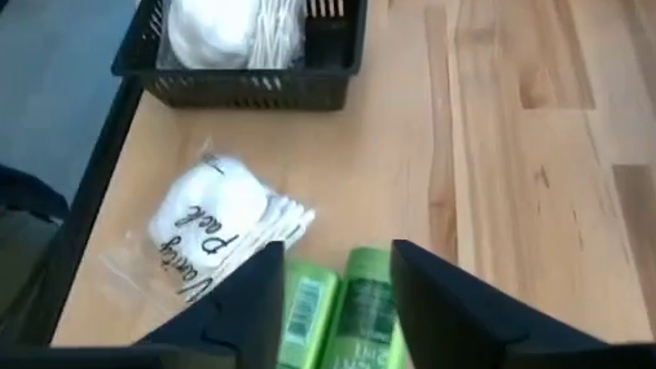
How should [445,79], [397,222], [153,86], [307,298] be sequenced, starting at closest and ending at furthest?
[307,298]
[397,222]
[153,86]
[445,79]

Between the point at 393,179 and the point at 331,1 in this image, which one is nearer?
the point at 393,179

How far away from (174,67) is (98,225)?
0.373ft

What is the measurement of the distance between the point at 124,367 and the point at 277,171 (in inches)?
9.39

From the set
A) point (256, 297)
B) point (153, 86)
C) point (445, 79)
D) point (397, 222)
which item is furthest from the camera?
point (445, 79)

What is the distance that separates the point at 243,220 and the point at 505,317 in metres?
0.178

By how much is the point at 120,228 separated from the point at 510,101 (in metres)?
0.264

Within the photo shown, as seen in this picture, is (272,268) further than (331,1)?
No

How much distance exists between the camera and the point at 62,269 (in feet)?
0.826

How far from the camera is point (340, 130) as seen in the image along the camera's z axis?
0.281 metres

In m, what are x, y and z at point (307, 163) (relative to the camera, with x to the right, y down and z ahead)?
(-0.014, -0.013, 0.271)

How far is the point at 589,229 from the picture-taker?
0.235m

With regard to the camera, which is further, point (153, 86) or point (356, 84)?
point (356, 84)

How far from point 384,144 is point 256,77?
9.1 centimetres

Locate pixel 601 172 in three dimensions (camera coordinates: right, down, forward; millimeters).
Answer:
(157, -7, 249)

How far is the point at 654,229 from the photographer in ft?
0.759

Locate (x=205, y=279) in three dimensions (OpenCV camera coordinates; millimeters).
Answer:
(-65, 50, 220)

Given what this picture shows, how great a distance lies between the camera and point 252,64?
265 millimetres

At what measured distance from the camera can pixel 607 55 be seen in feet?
0.945

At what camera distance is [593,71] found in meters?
0.283

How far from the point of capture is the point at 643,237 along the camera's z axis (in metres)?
0.230

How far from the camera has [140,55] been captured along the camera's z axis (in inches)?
10.58

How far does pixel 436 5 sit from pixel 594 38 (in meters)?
0.110
